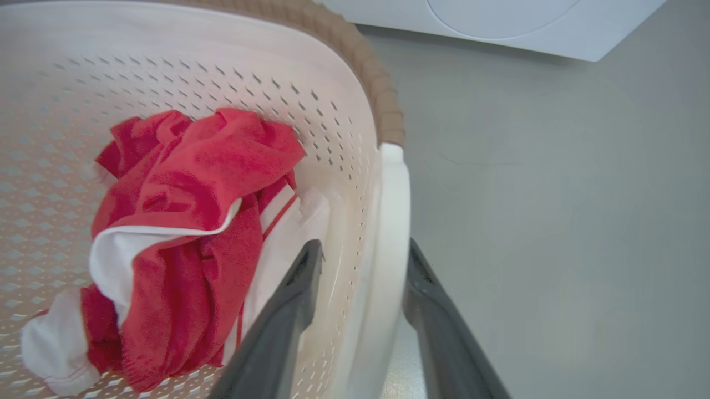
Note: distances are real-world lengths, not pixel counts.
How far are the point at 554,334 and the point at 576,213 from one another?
0.09 meters

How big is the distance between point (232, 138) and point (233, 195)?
0.03 m

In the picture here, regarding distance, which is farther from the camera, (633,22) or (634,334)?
(634,334)

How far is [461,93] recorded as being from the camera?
0.23 meters

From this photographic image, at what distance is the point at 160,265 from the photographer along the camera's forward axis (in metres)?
0.14

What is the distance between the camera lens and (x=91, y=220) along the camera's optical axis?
231 millimetres

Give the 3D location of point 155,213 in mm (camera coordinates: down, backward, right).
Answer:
(6, -142, -106)

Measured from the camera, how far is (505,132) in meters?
0.22

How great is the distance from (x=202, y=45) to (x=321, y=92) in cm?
6.8

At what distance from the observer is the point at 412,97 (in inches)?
9.22

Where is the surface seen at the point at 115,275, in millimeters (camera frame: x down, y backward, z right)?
(39, -141, -128)

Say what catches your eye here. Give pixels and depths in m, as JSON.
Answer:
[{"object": "washing machine", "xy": [500, 22], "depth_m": 0.192}]

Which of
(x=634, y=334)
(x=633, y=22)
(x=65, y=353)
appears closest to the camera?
(x=65, y=353)

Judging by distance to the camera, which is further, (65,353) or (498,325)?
(498,325)

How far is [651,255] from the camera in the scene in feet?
0.64

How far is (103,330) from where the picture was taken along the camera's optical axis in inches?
5.96

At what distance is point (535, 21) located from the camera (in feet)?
0.60

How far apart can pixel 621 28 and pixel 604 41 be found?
1.5 cm
